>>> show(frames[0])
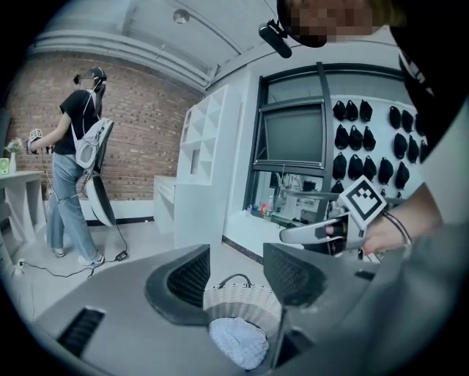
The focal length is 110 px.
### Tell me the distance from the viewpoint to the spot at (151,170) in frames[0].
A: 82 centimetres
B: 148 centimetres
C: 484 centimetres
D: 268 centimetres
B

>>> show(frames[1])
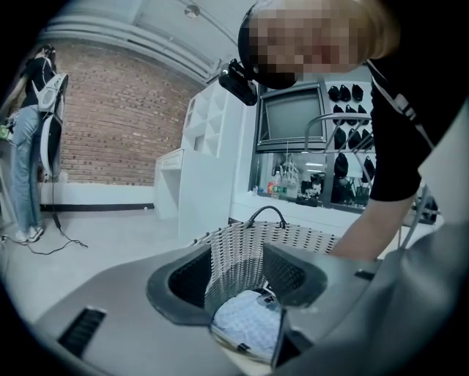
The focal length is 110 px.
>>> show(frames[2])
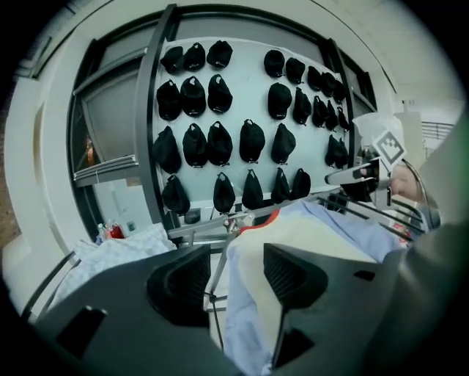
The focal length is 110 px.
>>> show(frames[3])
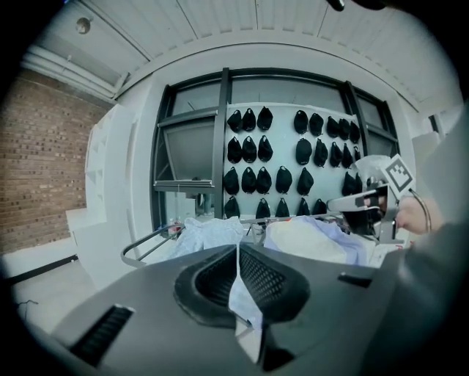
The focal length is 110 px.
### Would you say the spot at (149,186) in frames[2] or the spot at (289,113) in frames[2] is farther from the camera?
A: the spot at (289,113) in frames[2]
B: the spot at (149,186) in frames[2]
A

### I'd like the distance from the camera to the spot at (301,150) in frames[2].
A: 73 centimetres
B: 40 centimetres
A

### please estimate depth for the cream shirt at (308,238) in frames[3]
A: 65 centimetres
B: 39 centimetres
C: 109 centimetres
B

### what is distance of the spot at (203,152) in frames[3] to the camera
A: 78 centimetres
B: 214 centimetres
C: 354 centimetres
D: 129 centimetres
D

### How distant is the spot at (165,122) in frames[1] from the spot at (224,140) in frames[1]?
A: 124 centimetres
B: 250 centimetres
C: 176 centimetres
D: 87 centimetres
A

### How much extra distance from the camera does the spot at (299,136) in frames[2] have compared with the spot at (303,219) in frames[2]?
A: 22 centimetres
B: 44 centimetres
B

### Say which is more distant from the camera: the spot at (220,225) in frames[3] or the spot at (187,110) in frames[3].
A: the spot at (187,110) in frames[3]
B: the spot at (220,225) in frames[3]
A

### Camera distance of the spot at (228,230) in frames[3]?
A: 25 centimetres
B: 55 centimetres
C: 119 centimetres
B

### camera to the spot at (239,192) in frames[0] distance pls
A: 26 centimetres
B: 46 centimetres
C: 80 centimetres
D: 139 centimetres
D

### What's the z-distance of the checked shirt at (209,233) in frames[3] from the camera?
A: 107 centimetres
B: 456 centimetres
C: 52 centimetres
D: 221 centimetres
C

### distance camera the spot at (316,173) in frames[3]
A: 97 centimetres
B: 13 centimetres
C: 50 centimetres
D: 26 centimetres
A

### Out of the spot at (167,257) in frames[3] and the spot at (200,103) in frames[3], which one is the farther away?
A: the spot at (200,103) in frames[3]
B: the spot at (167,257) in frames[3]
A

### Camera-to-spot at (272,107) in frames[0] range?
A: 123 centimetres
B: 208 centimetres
A

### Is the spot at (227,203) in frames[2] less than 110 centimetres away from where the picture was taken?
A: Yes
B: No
A

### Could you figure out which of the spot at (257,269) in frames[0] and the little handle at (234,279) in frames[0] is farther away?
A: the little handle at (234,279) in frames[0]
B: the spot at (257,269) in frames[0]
B

